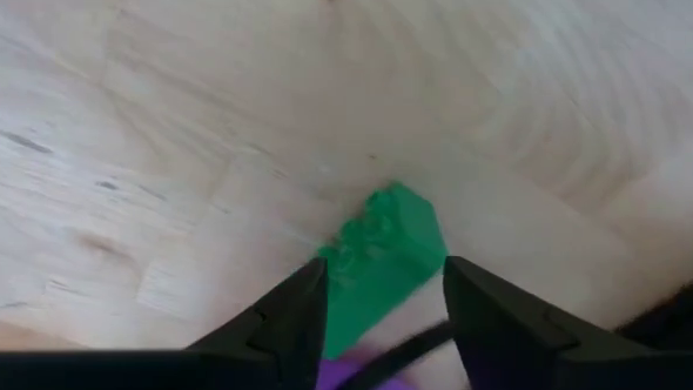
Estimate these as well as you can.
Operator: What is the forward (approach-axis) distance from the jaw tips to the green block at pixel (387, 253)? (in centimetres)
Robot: The approach-axis offset between the TCP and the green block at pixel (387, 253) is 0.8 cm.
